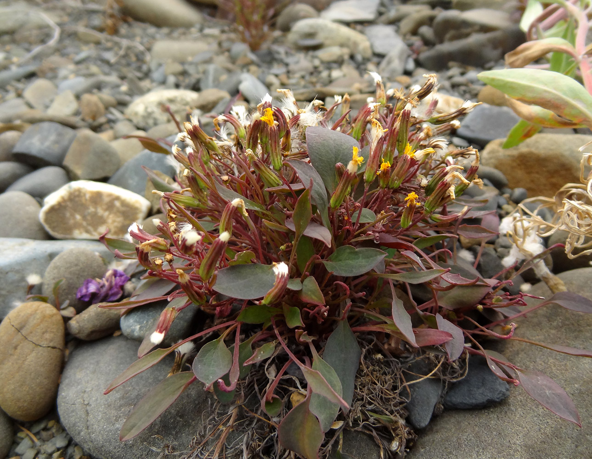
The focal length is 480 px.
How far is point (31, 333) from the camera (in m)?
0.160
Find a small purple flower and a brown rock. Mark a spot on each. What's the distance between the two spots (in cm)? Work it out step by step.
Small purple flower: pixel (104, 287), depth ≈ 17.4 cm
Brown rock: pixel (94, 323), depth ≈ 16.4 cm
Difference across the image ≈ 1.1 cm
Depth difference = 17.4 − 16.4 = 1.0 cm
Total distance = √(difference across the image² + depth difference²) = √(1.1² + 1.0²) = 1.5 cm
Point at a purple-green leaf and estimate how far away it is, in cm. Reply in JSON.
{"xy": [343, 357], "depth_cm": 12.6}
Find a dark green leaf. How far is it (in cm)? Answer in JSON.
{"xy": [155, 404], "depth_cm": 12.9}
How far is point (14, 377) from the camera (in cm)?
15.3
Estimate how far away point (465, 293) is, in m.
0.142
